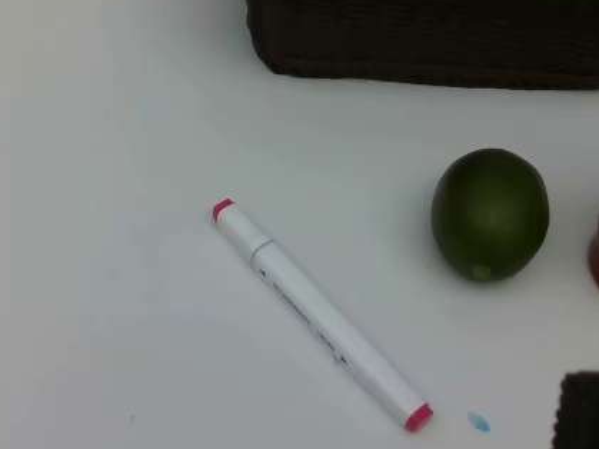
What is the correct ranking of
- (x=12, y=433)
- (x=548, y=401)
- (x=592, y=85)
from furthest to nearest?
1. (x=592, y=85)
2. (x=548, y=401)
3. (x=12, y=433)

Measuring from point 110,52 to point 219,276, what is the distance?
183 millimetres

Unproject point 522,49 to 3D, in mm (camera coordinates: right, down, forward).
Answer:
(135, -106, 537)

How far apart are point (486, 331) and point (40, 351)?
23.1cm

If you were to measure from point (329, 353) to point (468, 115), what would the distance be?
0.207 m

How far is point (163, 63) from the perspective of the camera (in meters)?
0.555

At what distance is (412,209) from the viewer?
20.34 inches

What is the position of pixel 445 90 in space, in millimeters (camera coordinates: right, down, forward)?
(96, -89, 582)

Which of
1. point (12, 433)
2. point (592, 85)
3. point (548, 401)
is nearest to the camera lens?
point (12, 433)

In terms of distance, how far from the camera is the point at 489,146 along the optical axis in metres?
0.558

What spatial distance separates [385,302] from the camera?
1.554 ft

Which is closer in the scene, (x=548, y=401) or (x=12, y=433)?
(x=12, y=433)

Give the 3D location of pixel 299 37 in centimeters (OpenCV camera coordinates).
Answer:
(0.0, -11.3, 52.4)

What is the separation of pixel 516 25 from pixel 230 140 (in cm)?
18.0

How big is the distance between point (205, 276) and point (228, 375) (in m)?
0.058

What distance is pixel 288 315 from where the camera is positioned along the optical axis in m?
0.458

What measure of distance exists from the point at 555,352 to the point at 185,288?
0.197 meters

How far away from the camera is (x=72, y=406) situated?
407 millimetres

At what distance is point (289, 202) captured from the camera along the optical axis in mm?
504

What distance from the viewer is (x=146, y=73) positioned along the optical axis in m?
0.547

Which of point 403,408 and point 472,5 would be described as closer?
point 403,408

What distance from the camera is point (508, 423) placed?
17.48 inches

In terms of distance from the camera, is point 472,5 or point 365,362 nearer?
point 365,362
